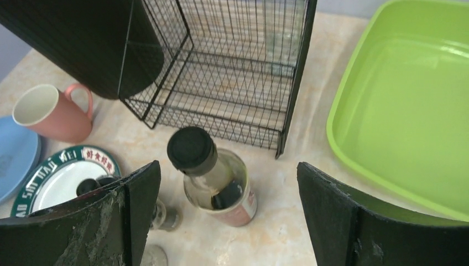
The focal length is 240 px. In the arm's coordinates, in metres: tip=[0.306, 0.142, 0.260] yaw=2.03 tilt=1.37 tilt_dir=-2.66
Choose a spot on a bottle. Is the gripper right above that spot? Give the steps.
Bottle: pixel (217, 188)
Going straight down, the gripper lands at: (244, 203)
Gap right in the image ≈ -0.018 m
Gap up in the image ≈ 0.004 m
Image right, in the arm's axes = (cos(yaw), sin(yaw)) = (cos(2.03), sin(2.03)) = (-0.443, 0.896)
Image up, in the arm's axes = (-sin(yaw), cos(yaw)) = (-0.896, -0.443)
Move = gap right × image right + gap up × image up = -0.018 × (-0.443, 0.896) + 0.004 × (-0.896, -0.443) = (0.004, -0.018) m
New position = tip + move = (0.306, 0.142) + (0.004, -0.018) = (0.310, 0.124) m
Distance to move = √(0.004² + (-0.018)²) = 0.018 m
Lined up (within 0.02 m)? 0.018 < 0.02, so yes
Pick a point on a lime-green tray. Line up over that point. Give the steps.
Lime-green tray: pixel (397, 120)
Going straight down, the gripper lands at: (244, 203)
Gap right in the image ≈ 0.253 m
Gap up in the image ≈ 0.160 m
Image right, in the arm's axes = (cos(yaw), sin(yaw)) = (cos(2.03), sin(2.03)) = (-0.443, 0.896)
Image up, in the arm's axes = (-sin(yaw), cos(yaw)) = (-0.896, -0.443)
Move = gap right × image right + gap up × image up = 0.253 × (-0.443, 0.896) + 0.160 × (-0.896, -0.443) = (-0.255, 0.156) m
New position = tip + move = (0.306, 0.142) + (-0.255, 0.156) = (0.051, 0.298) m
Distance to move = √((-0.255)² + 0.156²) = 0.299 m
Already lined up (within 0.02 m)? 0.299 ≥ 0.02, so no
